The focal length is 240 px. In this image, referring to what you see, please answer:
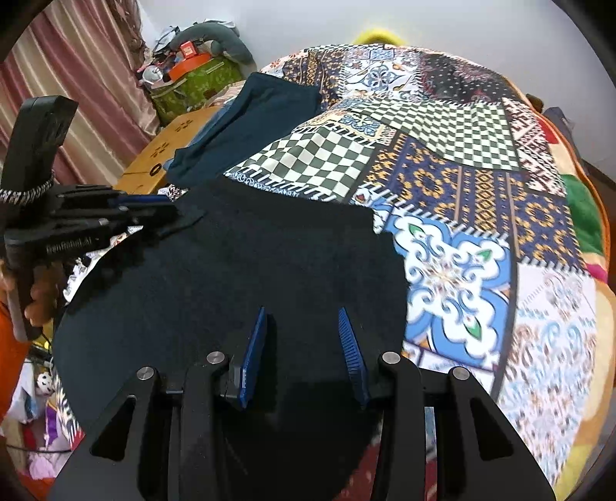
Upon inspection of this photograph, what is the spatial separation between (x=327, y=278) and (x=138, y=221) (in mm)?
147

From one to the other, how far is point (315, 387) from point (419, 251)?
14.4cm

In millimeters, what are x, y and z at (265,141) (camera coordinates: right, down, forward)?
(-64, -203, 385)

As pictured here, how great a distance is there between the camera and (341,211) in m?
0.179

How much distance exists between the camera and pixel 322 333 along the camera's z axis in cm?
12.4

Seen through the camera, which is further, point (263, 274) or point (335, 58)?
point (335, 58)

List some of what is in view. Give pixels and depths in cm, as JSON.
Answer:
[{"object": "green bag", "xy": [192, 81], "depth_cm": 104.6}]

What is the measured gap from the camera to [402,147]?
25.4 cm

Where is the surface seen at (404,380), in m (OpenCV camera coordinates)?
(0.033, 0.040, 0.063)

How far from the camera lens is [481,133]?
26.2cm

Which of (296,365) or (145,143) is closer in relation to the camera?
(296,365)

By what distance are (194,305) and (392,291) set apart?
0.406ft

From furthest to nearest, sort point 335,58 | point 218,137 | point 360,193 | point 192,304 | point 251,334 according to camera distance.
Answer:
point 335,58, point 218,137, point 360,193, point 192,304, point 251,334

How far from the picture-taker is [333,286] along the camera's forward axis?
139mm

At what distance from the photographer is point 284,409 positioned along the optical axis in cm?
10.4

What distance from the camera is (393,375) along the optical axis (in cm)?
6.7

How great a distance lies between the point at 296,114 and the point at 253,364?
46.3cm

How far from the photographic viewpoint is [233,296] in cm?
14.2
